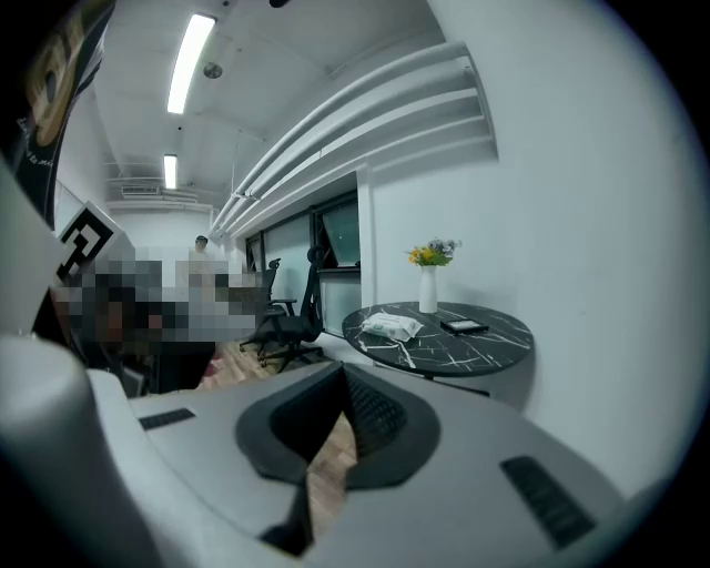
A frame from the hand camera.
Query: Tell me the distance between the point at column 483, row 345 and the wipes pack at column 391, row 325. Answer in cm.
Result: 30.1
Query: Is the wipes pack at column 391, row 325 at less than 20 cm from the camera?
Result: no
Query: Range to the point at column 483, row 378 (cm)?
Result: 83.9
Query: How much extra depth does the point at column 200, row 230 have over the point at column 483, row 345 (cm)?
Result: 281.6
Query: In this image, is the point at column 259, row 245 over 200 cm away from the camera?
Result: yes
Query: camera to the point at column 303, row 322 distance pls
Answer in cm.
Result: 131.8
Query: The point at column 330, row 232 is further than the point at column 450, row 325 by how much (cm)?
Result: 152.3
Query: Estimate how far the point at column 450, row 325 lies from the point at column 330, row 232 in the physical scene. Answer in cm.
Result: 183.9
